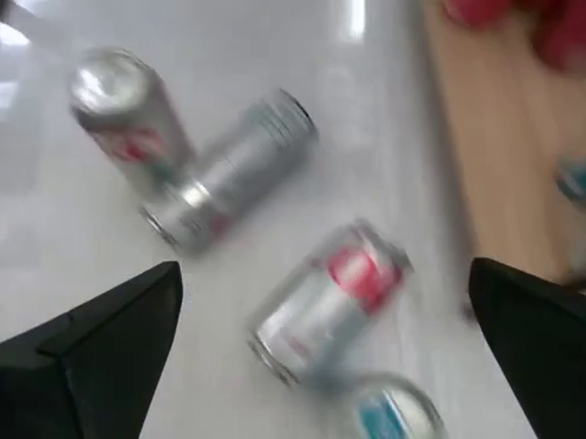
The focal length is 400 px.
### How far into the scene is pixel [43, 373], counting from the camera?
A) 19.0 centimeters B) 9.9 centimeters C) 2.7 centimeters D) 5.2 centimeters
D

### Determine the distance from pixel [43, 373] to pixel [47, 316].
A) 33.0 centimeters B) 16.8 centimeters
A

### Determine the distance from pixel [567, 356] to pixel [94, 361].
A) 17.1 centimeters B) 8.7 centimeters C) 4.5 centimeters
B

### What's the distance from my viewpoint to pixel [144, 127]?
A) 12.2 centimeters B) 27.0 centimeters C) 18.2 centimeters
B

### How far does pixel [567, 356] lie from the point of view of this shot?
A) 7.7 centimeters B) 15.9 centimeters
A

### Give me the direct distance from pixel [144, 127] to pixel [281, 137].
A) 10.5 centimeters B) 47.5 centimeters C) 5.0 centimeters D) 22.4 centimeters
A

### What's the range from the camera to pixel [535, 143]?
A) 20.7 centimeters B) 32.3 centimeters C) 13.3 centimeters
B

